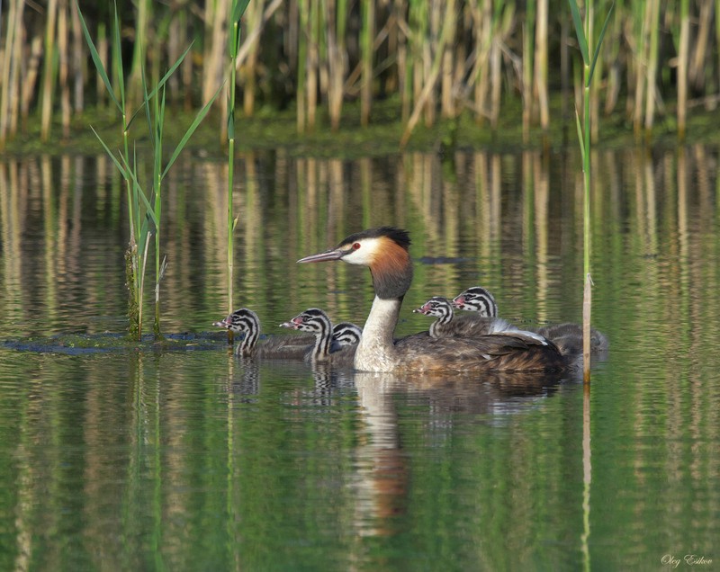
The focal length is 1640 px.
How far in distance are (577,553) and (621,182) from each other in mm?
14178

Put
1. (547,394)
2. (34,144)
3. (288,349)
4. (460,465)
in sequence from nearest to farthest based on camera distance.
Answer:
(460,465)
(547,394)
(288,349)
(34,144)

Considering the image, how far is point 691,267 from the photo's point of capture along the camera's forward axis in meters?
13.1

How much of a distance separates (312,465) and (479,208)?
10.7m

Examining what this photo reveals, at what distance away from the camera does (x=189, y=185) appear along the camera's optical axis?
1975cm

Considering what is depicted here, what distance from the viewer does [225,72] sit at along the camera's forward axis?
2194 centimetres

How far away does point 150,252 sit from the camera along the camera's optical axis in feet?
47.1

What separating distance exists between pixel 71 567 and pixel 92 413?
2.58m

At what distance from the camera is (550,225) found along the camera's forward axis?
16125 millimetres

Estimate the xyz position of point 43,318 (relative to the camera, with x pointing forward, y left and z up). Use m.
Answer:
(11.02, 2.12, -0.22)

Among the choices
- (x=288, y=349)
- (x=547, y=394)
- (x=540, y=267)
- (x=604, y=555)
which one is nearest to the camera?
(x=604, y=555)

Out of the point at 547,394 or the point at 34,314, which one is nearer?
the point at 547,394

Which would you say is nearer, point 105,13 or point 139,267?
point 139,267

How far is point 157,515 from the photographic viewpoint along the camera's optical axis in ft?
20.5

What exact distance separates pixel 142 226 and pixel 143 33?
373 inches

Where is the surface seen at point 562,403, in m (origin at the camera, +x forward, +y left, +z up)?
(8.45, -1.04, -0.60)

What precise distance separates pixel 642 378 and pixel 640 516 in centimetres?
289

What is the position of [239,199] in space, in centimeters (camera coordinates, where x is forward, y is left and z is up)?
(1834, 134, 97)

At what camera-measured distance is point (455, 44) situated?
76.5ft

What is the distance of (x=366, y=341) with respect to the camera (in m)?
9.66

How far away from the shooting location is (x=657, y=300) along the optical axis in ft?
37.8

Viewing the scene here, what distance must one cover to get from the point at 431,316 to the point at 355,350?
168 cm

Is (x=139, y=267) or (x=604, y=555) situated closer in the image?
(x=604, y=555)
